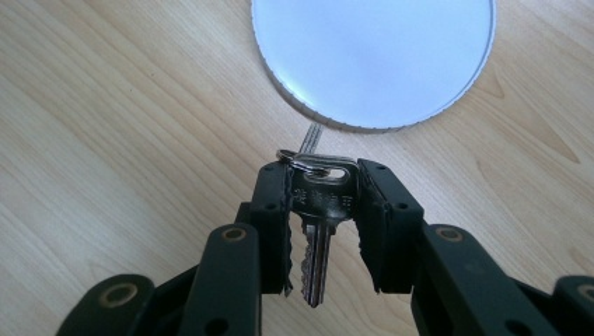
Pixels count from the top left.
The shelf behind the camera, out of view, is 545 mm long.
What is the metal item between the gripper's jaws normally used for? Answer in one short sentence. It is normally used to open and close a lock.
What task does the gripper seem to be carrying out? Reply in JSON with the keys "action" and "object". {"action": "grasping", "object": "keys"}
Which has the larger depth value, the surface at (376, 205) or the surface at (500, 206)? The surface at (500, 206), it's more distant.
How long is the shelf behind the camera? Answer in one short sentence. The shelf is 545 mm long.
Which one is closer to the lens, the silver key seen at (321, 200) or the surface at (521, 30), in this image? The silver key seen at (321, 200) sits closer.
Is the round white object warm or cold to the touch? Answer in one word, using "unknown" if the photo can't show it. Unknown
